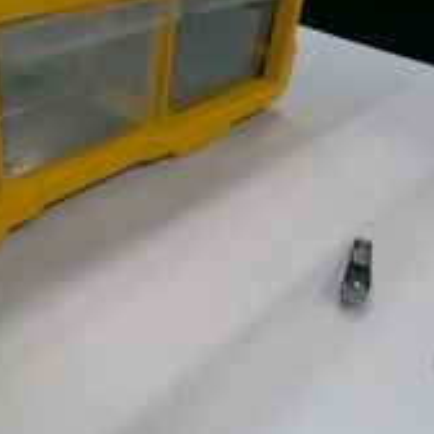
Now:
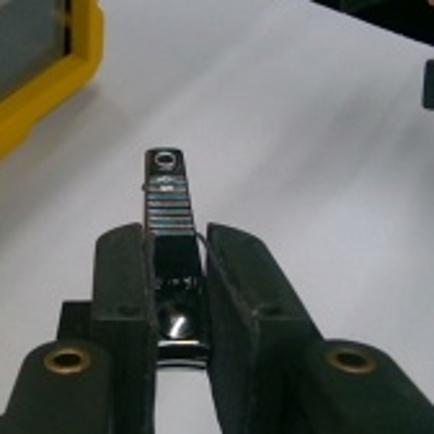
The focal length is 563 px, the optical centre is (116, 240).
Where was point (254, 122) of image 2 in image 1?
[423, 146]
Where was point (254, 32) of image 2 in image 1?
[409, 89]
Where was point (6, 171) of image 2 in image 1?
[209, 154]
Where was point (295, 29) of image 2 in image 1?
out of view
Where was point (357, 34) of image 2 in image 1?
out of view
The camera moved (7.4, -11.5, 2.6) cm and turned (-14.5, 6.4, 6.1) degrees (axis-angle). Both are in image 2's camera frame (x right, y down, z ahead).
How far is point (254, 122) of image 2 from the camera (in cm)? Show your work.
Same point in image 1: (423, 146)
Lens distortion: small
Corrected for the turn = (423, 146) rotated by (14.5, -6.4, -6.1) degrees = (348, -32)
Shift in y = -32 - 122 = -154 px
Pixels from centre = -32 - 240 = -272 px
Depth = (focal length * move down - pixels from centre * move ahead) / shift = (563 * (-11.5) - (-272) * 2.6) / (-154) = (-6474.5 - (-707.2)) / (-154) = -5767.3 / (-154) = 37.5 cm
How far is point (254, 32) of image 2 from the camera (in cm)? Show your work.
Same point in image 1: (409, 89)
Lens distortion: small
Corrected for the turn = (409, 89) rotated by (14.5, -6.4, -6.1) degrees = (335, -96)
Shift in y = -96 - 32 = -128 px
Pixels from centre = -96 - 240 = -336 px
Depth = (focal length * move down - pixels from centre * move ahead) / shift = (563 * (-11.5) - (-336) * 2.6) / (-128) = (-6474.5 - (-873.6)) / (-128) = -5600.9 / (-128) = 43.8 cm
